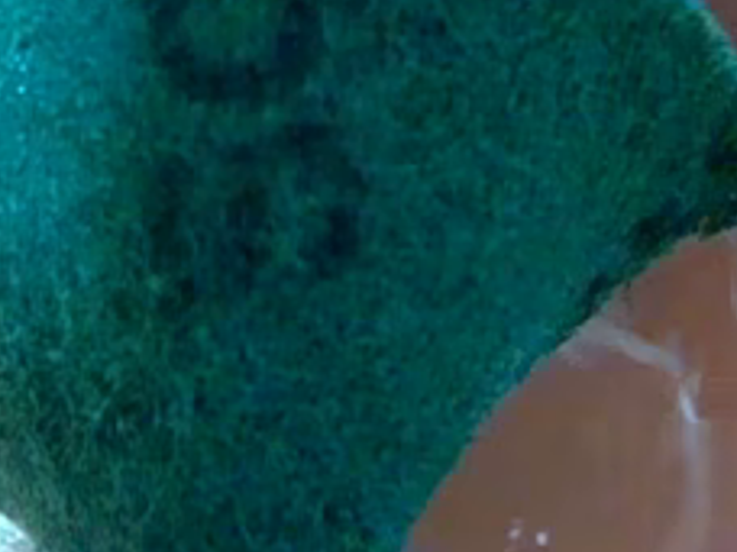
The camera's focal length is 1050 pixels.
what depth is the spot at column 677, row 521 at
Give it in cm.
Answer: 26
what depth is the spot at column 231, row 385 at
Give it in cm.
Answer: 6
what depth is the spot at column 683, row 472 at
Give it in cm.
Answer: 26
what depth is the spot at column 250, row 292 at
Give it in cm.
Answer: 6
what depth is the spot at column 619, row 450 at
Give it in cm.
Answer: 26
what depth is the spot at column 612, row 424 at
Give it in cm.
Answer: 25
